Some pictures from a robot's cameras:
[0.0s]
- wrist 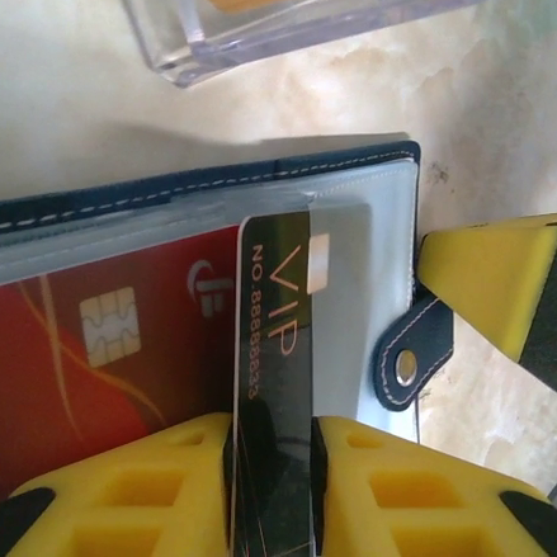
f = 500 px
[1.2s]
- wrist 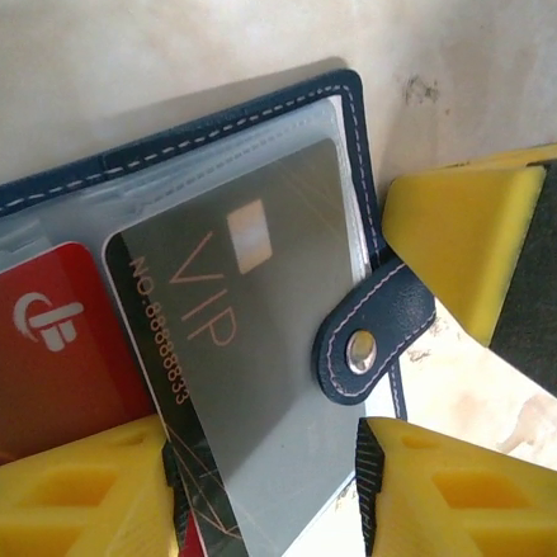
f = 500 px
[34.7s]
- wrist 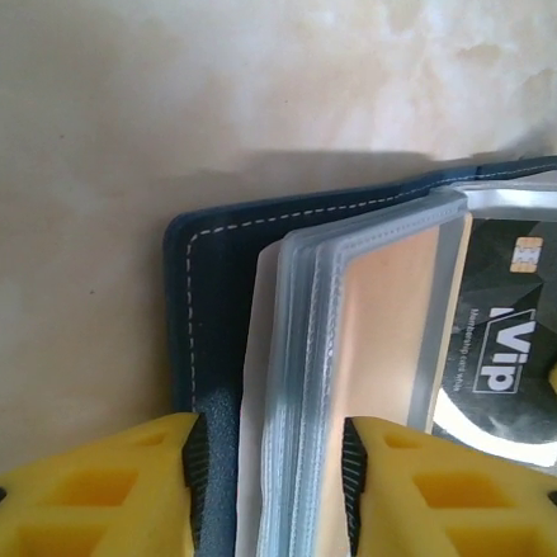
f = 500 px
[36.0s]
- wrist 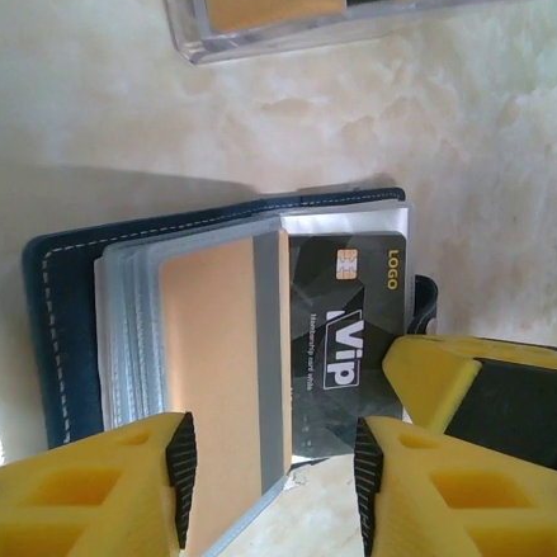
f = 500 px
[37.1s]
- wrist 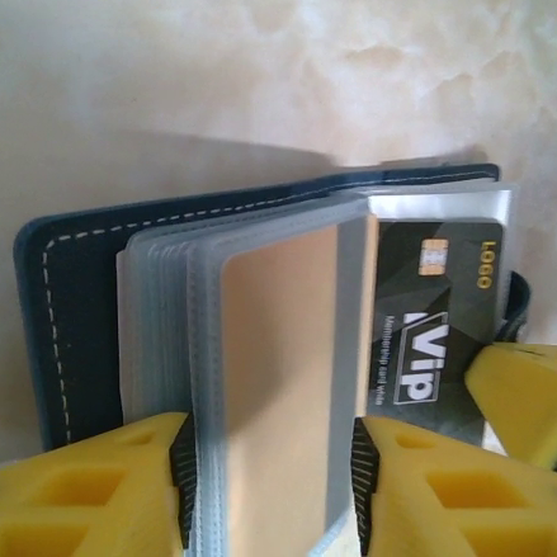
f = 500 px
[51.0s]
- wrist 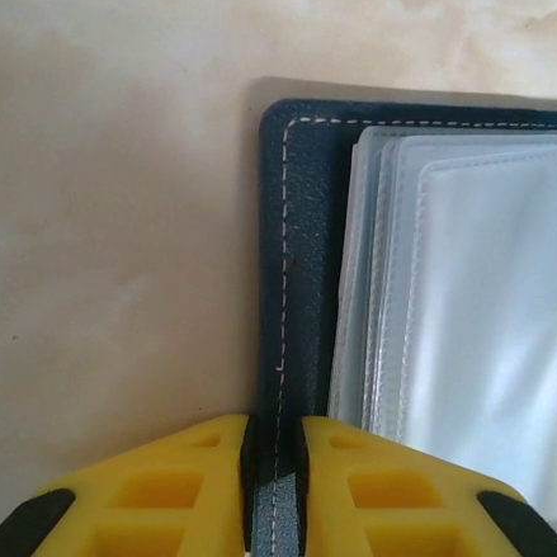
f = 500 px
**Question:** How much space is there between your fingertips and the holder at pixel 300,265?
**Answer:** 1.3in.

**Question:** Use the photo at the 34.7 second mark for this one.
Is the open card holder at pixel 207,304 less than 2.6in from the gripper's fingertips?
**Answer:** Yes.

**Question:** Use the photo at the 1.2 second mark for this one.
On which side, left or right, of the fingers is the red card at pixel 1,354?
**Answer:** Left.

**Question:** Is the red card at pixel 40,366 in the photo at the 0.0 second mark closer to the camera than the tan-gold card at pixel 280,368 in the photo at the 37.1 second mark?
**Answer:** Yes.

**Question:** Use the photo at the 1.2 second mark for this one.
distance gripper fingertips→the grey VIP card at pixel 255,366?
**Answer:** 0.6in.

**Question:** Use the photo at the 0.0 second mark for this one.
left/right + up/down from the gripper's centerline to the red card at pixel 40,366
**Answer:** Left by 1.3in, up by 1.1in.

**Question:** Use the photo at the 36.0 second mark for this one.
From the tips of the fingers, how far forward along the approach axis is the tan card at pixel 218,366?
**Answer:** 1.6in.

